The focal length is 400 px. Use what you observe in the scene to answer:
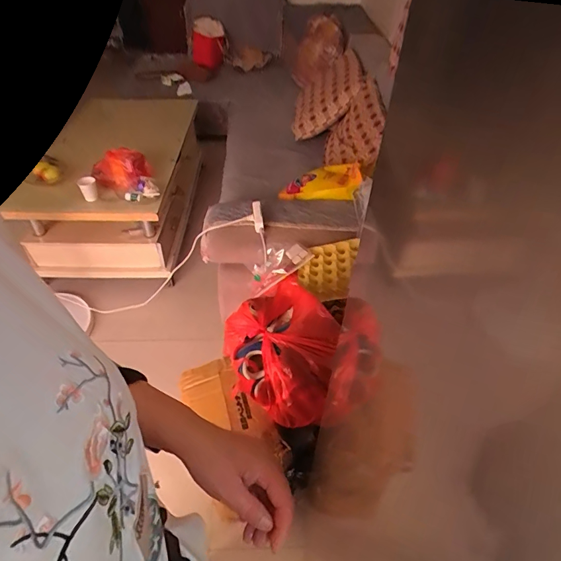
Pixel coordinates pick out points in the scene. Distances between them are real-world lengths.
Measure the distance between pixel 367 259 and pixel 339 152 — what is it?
0.554m

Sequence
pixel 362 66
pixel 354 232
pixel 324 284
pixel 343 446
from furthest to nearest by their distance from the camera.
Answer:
1. pixel 362 66
2. pixel 354 232
3. pixel 324 284
4. pixel 343 446

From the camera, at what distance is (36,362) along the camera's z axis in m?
0.206

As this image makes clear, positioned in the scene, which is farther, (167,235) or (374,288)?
(167,235)

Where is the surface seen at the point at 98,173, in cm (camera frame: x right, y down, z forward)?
(-75.9, -44.5, 165.3)

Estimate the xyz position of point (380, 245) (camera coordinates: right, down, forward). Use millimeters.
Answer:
(351, -124, 1389)

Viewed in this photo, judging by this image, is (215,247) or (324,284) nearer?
(324,284)

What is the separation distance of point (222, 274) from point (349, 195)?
549mm

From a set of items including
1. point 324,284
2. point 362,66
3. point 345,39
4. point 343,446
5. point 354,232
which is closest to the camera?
point 343,446

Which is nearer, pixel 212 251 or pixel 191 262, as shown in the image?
pixel 212 251

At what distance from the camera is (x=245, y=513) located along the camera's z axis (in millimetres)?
355

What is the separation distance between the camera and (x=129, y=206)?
5.250ft

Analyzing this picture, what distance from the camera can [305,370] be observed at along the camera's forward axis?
914 mm

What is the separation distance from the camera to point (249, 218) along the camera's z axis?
138.6 cm

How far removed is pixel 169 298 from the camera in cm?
181.1

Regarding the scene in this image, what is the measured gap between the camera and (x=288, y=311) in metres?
1.014

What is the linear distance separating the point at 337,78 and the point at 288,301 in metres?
1.321

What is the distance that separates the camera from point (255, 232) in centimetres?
137.3

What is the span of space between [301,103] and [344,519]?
191.1cm

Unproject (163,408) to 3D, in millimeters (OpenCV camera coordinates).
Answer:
(-114, 125, 388)

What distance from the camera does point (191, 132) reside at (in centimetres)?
217.9

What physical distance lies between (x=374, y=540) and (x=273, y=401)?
617 mm

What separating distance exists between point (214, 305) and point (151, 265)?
334 mm
